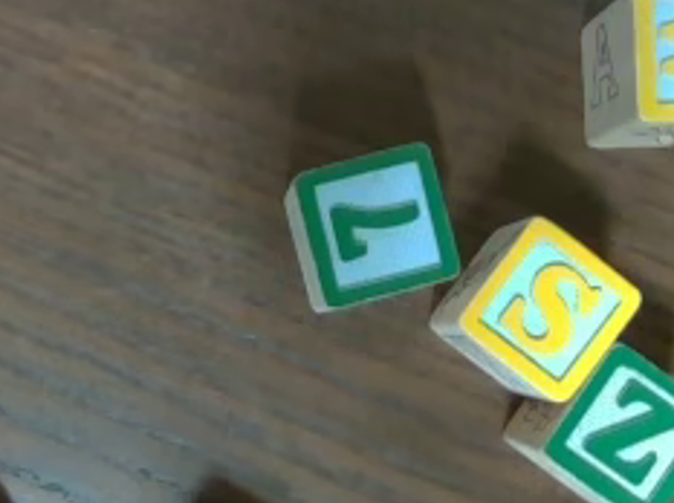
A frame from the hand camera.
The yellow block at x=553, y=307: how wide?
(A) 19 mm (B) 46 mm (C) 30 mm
(C)

